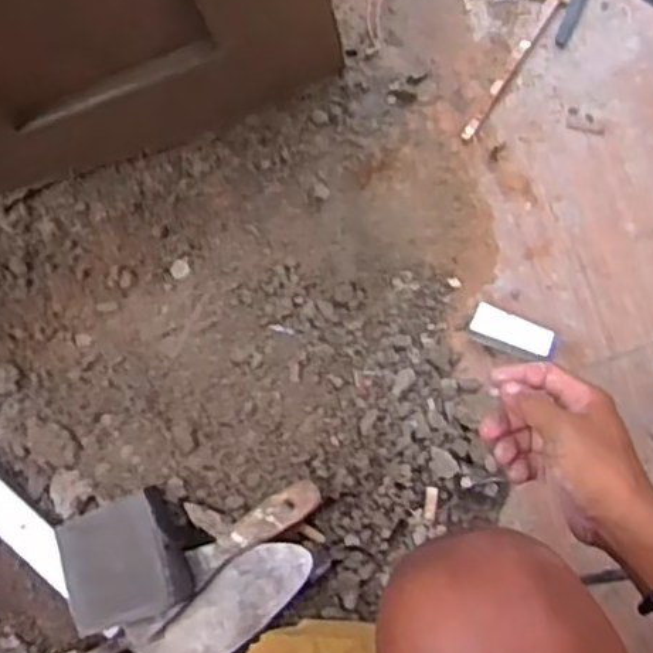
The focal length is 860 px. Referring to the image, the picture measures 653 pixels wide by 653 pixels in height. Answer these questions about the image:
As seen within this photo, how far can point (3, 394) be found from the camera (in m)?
0.700

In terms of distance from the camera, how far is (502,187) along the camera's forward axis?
0.752 m

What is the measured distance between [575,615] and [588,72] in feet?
1.720

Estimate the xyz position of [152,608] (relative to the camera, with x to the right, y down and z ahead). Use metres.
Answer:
(-0.121, 0.196, 0.618)

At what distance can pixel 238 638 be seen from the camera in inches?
25.66

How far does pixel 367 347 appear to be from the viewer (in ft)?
2.393

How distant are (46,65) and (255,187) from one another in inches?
8.32

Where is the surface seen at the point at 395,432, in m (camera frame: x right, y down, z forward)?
(0.056, 0.085, 0.698)

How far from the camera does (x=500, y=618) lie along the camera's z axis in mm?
383

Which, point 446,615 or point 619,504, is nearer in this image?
point 446,615

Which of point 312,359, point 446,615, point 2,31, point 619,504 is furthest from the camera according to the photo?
point 312,359

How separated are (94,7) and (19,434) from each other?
32.6 cm

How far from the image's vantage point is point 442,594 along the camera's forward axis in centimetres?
39.2

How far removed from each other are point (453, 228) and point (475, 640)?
43.8 centimetres

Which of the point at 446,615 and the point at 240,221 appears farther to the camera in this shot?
the point at 240,221

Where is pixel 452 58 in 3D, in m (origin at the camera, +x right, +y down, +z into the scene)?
(0.115, -0.245, 0.767)

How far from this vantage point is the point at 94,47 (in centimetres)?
62.6

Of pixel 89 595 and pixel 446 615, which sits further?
pixel 89 595

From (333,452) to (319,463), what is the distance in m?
0.015

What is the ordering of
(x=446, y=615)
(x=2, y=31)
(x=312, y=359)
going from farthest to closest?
(x=312, y=359)
(x=2, y=31)
(x=446, y=615)

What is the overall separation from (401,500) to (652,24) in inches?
18.72

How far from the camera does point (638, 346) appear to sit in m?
0.721

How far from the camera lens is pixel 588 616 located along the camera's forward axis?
0.403m
